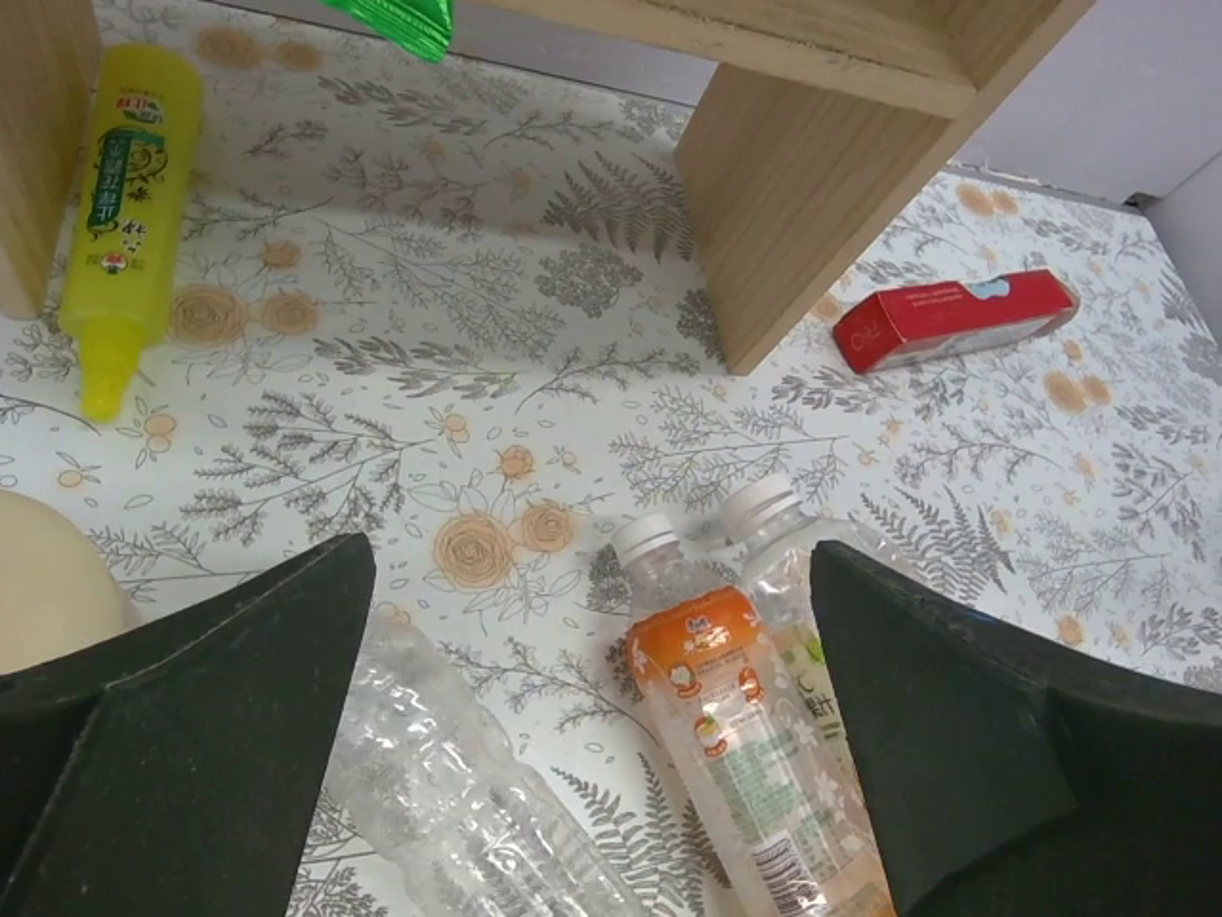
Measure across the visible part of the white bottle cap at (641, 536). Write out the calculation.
Actual size ~ 3.0 cm
Opposite edges: (616, 549), (671, 523)
Size in the image = sqrt((671 - 616)**2 + (549 - 523)**2) = 61 px
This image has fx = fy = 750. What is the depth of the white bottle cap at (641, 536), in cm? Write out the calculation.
Depth = focal length * actual size / size in the image = 750 * 3.0 / 61 = 36.9 cm
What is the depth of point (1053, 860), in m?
0.071
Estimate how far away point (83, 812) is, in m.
0.068
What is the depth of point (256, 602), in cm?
10.6
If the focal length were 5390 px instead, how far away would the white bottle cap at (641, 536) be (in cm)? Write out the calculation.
Depth = focal length * actual size / size in the image = 5390 * 3.0 / 61 = 265.1 cm
